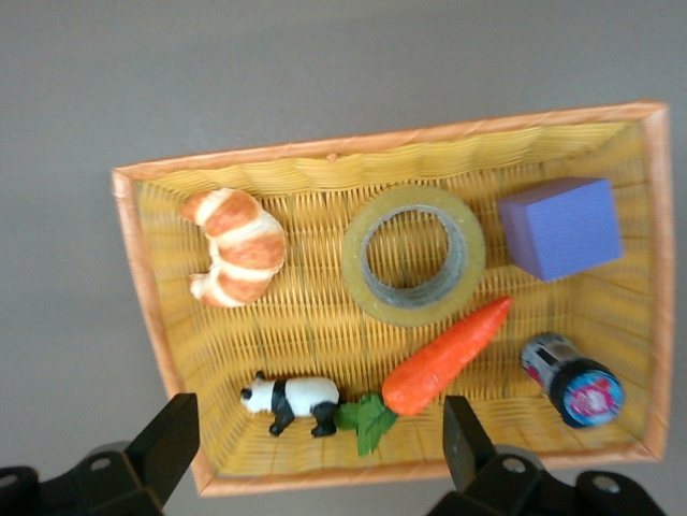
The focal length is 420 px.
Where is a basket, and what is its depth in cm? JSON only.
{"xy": [306, 328], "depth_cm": 38.6}
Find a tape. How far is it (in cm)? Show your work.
Pixel: (430, 301)
Edge pixels: (342, 256), (484, 256)
Size in pixels = 484 - 342 = 142 px
True size ≈ 11.0 cm
Depth = focal length * true size / size in pixels = 420 * 11.0 / 142 = 32.5 cm
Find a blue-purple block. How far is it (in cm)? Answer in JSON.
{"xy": [559, 223], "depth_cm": 30.1}
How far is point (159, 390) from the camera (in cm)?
40.6
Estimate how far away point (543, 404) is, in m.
0.382
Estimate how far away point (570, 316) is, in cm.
37.6
